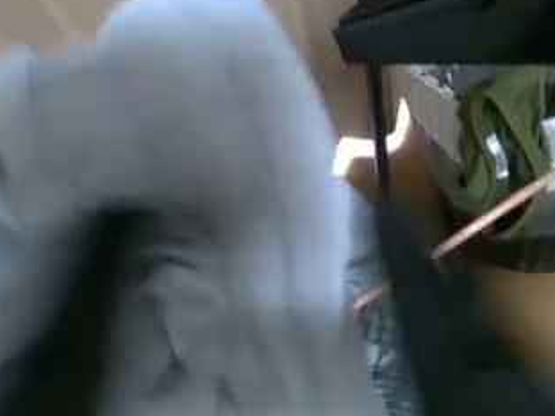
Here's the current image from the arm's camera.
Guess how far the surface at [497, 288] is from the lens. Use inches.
~46.0 in
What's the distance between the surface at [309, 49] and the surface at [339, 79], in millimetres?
~143 mm
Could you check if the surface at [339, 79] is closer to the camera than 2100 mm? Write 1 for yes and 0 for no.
1
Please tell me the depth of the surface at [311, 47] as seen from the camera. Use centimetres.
~105.1 cm
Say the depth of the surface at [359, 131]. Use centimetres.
~132.4 cm
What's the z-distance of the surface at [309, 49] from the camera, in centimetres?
~104.9 cm
